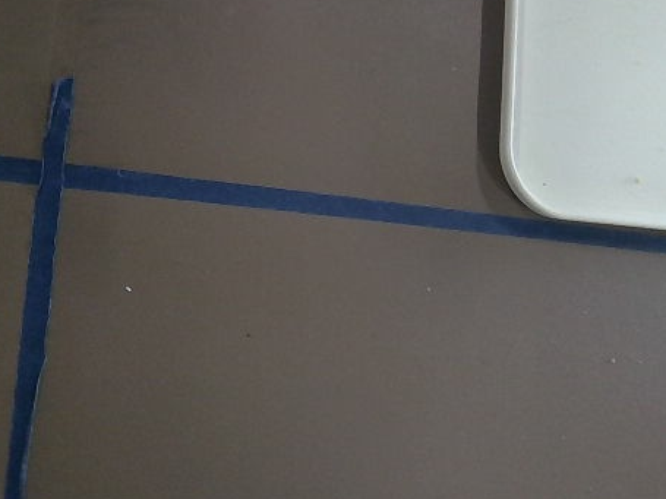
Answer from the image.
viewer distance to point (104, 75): 11in.
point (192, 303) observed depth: 11in.
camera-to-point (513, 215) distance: 13in.
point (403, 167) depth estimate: 13in.
